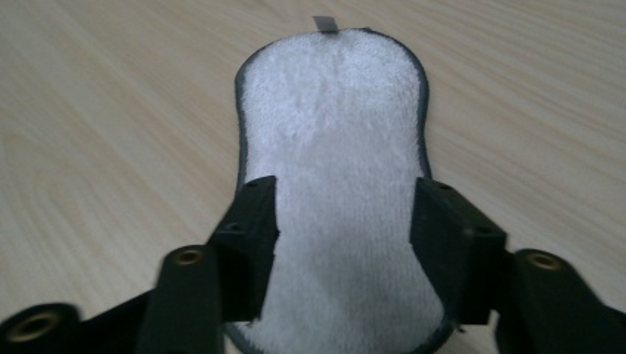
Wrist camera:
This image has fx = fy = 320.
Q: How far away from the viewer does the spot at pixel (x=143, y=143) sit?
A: 7 in
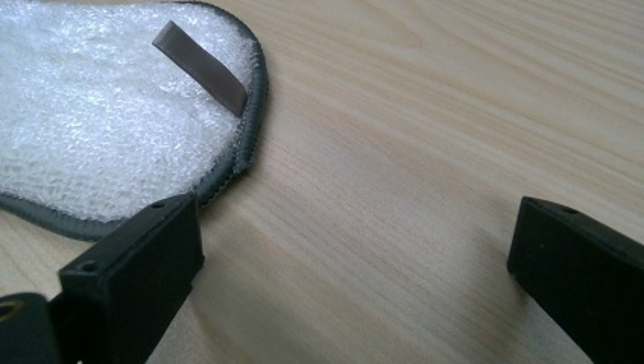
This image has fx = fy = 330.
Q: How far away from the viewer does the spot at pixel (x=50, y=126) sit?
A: 4 in
